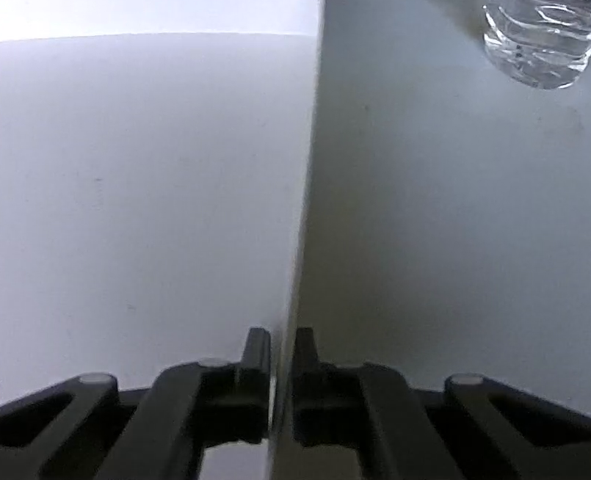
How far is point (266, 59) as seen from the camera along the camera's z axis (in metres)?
0.275

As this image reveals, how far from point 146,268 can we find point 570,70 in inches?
9.15

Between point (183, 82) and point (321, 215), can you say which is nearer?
point (321, 215)

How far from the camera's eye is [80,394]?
0.257 ft

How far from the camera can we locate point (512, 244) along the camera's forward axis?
0.204 metres

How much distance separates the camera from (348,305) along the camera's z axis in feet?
0.618

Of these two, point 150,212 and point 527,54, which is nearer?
point 150,212

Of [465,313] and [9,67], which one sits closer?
[465,313]

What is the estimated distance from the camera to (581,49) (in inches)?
9.56

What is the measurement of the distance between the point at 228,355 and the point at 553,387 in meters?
0.110

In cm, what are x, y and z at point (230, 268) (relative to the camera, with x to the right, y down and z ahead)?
(-2.4, 1.1, 19.7)

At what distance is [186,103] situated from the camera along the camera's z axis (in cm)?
25.4

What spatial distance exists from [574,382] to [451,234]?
0.074 metres

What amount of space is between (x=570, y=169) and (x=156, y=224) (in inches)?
7.23

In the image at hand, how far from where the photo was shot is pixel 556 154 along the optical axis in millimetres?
233

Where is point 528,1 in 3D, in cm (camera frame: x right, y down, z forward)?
(11.5, -11.4, 23.1)

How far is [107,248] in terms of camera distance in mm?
202

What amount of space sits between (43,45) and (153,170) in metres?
0.144

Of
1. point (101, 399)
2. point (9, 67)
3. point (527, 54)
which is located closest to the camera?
point (101, 399)

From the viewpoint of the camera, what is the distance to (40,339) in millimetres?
178

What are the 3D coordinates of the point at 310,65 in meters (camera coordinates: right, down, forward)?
(0.008, -0.089, 0.271)

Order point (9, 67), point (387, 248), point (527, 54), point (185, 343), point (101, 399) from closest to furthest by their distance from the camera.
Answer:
1. point (101, 399)
2. point (185, 343)
3. point (387, 248)
4. point (527, 54)
5. point (9, 67)

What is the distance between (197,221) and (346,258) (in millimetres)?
59
